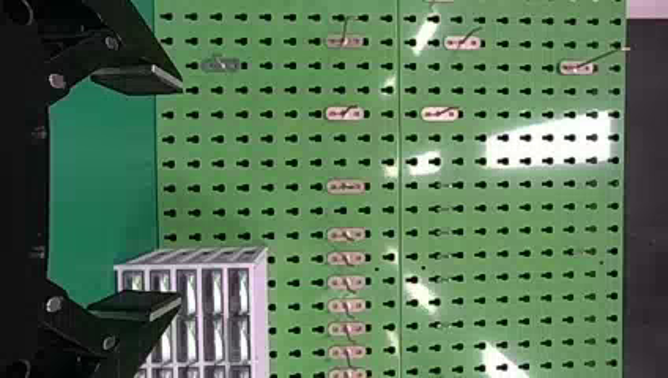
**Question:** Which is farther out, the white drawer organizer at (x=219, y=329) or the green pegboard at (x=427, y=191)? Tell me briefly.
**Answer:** The more distant is the green pegboard.

